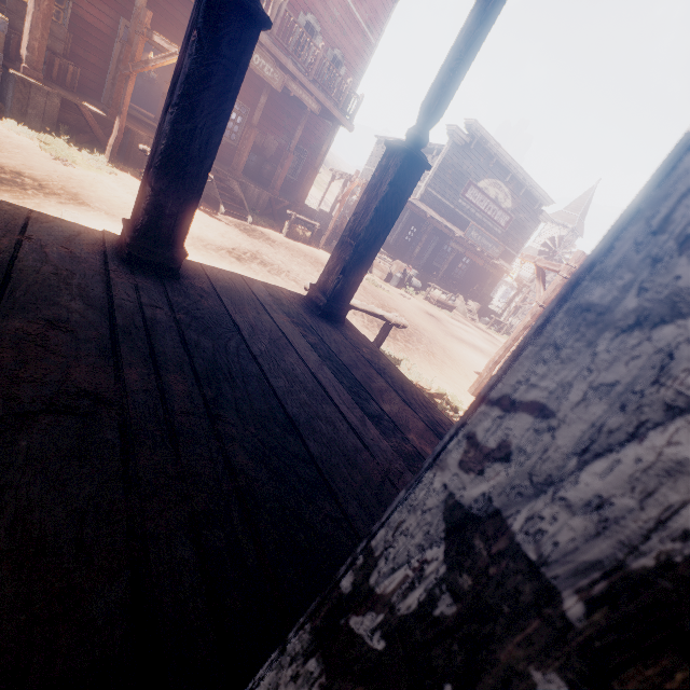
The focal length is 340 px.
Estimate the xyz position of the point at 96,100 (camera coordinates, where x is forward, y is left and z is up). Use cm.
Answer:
(1006, 725, 712)

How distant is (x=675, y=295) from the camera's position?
10.2 inches

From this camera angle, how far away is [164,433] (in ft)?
4.07

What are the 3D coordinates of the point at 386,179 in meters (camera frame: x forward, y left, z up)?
(2.98, -0.36, 1.43)

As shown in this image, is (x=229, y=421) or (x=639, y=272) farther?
(x=229, y=421)

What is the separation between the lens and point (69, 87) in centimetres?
895

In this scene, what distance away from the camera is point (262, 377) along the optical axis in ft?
6.21

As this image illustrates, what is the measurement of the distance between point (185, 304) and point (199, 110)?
3.72 ft

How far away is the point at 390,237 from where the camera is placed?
20516 millimetres

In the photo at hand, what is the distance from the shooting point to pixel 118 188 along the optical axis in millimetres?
7273

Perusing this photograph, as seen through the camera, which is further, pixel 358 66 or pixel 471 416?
pixel 358 66

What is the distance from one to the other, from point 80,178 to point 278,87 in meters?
7.22

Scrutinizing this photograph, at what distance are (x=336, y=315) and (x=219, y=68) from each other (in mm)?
2074

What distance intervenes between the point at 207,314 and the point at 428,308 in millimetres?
14457

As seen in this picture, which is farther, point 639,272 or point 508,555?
point 508,555

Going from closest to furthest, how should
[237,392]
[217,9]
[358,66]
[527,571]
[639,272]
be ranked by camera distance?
[639,272], [527,571], [237,392], [217,9], [358,66]

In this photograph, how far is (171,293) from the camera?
2225 millimetres

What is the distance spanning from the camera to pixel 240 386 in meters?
1.74

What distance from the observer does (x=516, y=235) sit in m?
23.8

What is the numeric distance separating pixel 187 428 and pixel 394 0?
2203 cm

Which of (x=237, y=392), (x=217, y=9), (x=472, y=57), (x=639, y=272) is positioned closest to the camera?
(x=639, y=272)

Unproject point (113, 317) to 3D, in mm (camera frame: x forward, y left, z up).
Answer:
(1672, 1121, 133)

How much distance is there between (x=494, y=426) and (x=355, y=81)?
834 inches
